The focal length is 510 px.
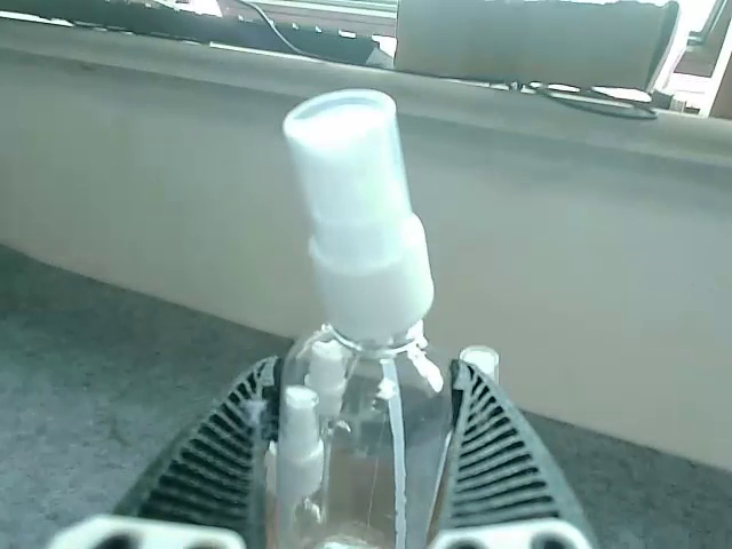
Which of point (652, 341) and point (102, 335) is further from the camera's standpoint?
point (102, 335)

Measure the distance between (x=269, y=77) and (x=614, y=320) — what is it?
1.127 ft

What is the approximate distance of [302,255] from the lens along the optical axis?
49.6 centimetres

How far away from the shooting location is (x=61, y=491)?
312 millimetres

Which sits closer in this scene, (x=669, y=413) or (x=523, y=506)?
(x=523, y=506)

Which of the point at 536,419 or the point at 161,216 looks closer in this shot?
the point at 536,419

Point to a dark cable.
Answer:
(595, 102)

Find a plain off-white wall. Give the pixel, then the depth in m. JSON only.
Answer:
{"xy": [595, 229], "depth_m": 0.397}

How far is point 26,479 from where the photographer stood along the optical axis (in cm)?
31.7

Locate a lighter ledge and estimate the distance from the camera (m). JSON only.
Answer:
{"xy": [138, 47], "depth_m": 0.463}

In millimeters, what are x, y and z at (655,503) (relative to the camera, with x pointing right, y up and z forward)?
(199, -164, 370)

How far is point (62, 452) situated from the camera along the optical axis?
0.342m

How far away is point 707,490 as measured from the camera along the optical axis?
0.392 meters

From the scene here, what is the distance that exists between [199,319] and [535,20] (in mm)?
409

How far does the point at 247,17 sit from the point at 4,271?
0.404 m

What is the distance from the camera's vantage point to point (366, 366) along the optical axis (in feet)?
0.364

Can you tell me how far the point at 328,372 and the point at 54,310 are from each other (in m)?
0.506

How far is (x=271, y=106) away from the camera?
45.6 cm

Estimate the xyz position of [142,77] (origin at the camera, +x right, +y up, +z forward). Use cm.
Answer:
(-22.4, 18.8, 49.0)

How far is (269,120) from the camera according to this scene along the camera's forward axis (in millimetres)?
461
